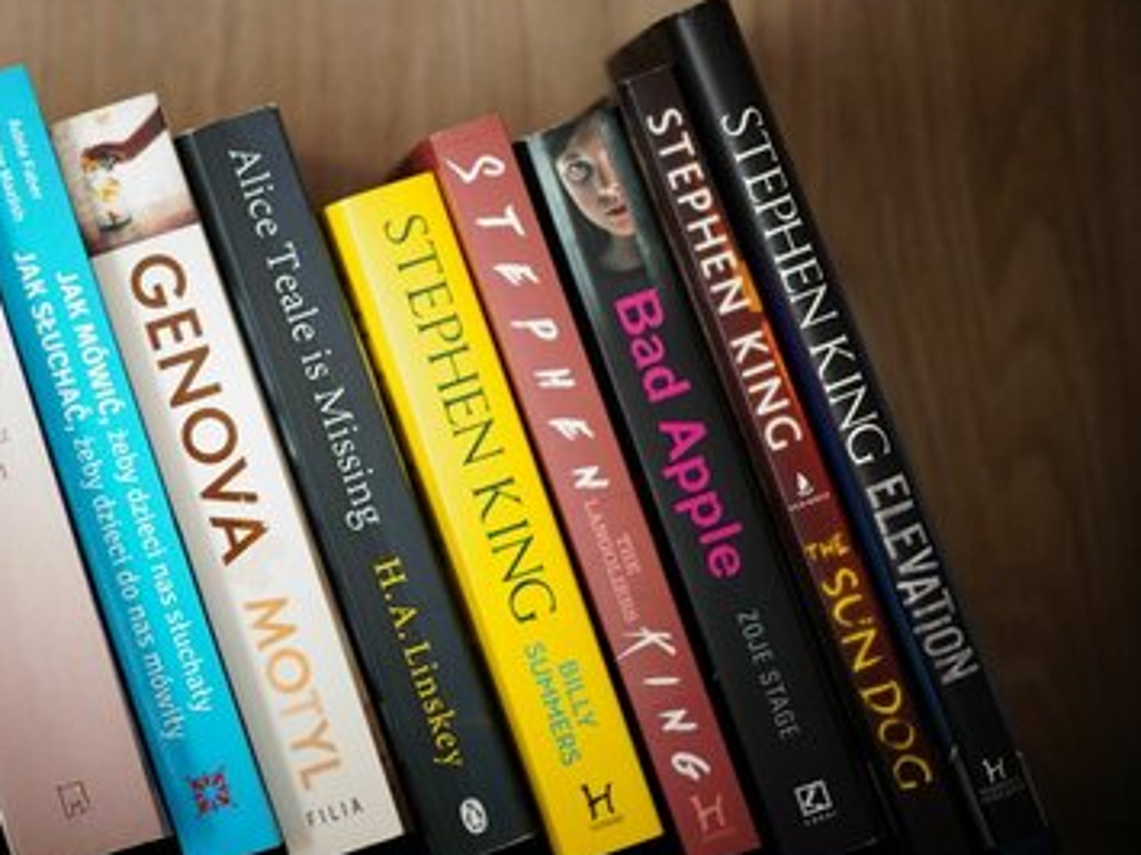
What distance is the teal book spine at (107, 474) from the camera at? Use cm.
Somewhere near 60.6cm.

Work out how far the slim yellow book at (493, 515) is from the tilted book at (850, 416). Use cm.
Roughly 9.1cm in a straight line.

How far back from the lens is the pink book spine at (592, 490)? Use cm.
It's roughly 61.1cm from the lens.

